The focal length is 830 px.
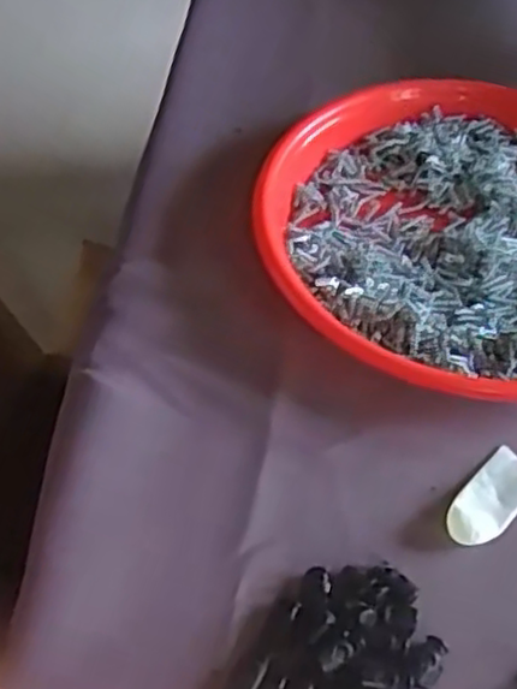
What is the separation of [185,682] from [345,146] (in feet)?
1.080

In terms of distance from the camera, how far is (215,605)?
13.54 inches

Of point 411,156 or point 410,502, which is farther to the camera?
point 411,156

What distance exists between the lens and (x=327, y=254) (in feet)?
1.481

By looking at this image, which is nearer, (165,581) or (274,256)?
(165,581)

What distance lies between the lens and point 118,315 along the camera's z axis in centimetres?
43.6

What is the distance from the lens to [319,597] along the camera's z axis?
1.106ft

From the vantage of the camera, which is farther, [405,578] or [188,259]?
[188,259]

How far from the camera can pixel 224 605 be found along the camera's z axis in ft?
1.130

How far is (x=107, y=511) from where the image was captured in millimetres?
376

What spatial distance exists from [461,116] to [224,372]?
23.8 centimetres

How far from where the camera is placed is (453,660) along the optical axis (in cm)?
32.4

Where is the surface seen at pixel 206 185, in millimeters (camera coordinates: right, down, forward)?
(-30, -94, 508)

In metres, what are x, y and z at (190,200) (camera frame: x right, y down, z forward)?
(-0.039, -0.084, 0.497)

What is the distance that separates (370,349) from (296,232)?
0.338 feet

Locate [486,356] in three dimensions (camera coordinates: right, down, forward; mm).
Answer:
(113, 6, 403)

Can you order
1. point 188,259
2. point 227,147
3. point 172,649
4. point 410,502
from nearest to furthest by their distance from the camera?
point 172,649 < point 410,502 < point 188,259 < point 227,147

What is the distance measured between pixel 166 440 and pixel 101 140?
5.920ft

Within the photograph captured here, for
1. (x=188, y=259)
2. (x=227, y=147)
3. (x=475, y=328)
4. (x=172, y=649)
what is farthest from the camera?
(x=227, y=147)

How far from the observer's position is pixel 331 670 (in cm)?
31.2

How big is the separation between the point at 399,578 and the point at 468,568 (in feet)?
0.107

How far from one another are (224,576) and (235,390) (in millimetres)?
95

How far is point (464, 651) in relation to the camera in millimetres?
327
